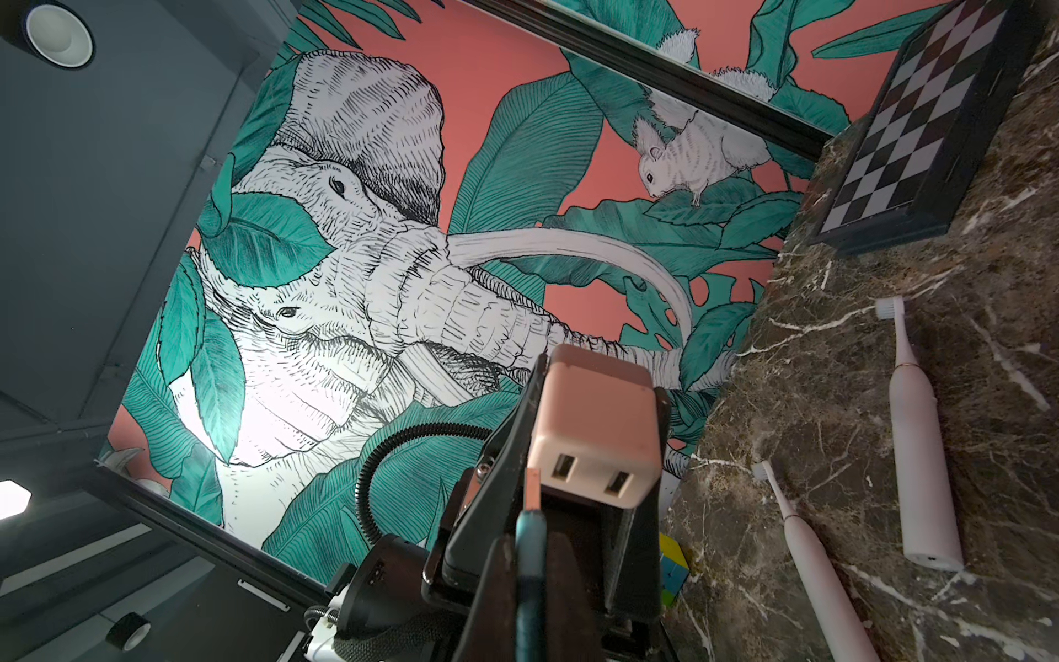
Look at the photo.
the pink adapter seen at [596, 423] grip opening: 0.040 m
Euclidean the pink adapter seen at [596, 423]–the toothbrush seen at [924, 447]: 0.285 m
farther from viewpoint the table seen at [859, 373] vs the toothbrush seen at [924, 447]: the table
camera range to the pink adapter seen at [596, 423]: 0.121 m
